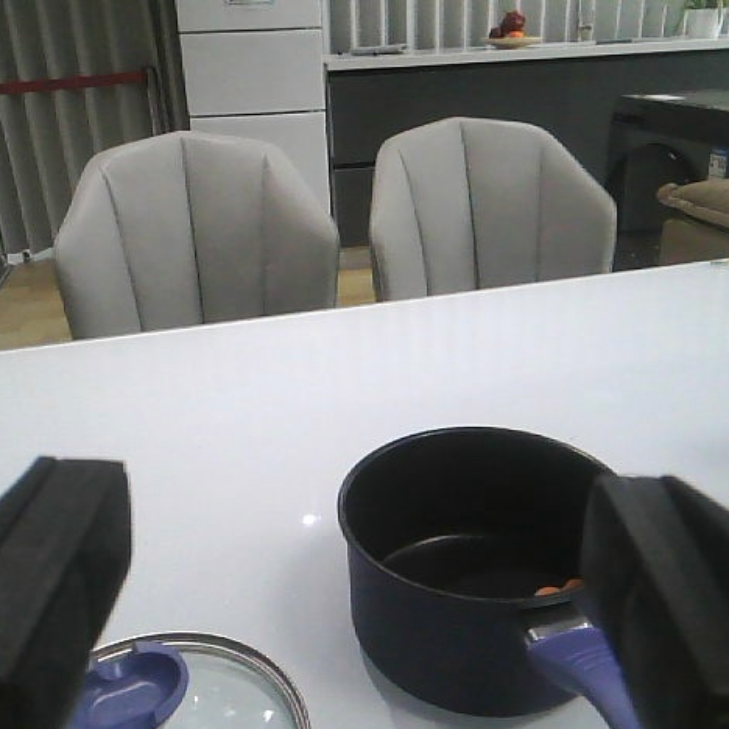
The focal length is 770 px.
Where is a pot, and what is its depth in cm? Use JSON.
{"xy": [461, 521], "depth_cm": 52.6}
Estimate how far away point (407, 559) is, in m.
0.51
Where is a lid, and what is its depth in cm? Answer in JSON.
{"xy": [240, 701], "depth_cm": 42.3}
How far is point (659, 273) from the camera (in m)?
1.04
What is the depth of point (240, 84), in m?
2.71
